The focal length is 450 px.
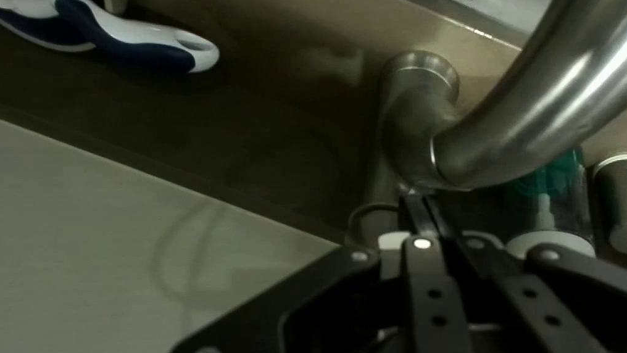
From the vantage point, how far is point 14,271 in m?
0.307

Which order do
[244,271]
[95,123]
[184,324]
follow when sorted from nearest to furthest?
[184,324] < [244,271] < [95,123]

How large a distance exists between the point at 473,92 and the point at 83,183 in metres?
0.300

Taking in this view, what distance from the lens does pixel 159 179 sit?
36.1 centimetres

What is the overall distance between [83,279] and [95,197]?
62 millimetres

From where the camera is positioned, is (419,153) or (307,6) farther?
(307,6)

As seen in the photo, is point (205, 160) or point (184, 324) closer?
point (184, 324)

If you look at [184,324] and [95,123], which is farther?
[95,123]

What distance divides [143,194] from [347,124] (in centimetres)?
17.7

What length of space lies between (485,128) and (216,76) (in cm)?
29.9

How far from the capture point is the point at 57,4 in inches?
12.55

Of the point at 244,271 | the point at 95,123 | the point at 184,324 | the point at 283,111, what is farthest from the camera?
the point at 283,111

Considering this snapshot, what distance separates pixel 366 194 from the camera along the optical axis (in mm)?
265

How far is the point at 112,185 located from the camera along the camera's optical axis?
1.151ft

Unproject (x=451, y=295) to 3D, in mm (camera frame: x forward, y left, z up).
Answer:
(94, -29, -25)

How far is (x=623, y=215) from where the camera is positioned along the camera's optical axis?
31.6cm

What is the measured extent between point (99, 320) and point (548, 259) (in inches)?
11.19

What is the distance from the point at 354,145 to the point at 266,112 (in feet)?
0.269

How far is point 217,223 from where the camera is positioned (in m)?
0.353

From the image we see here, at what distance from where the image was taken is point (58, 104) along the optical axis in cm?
36.3

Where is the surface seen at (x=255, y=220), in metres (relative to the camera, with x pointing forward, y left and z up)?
(0.361, 0.045, -0.034)

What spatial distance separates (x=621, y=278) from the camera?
0.104 meters

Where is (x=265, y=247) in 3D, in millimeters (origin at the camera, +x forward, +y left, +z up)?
(352, 37, -55)
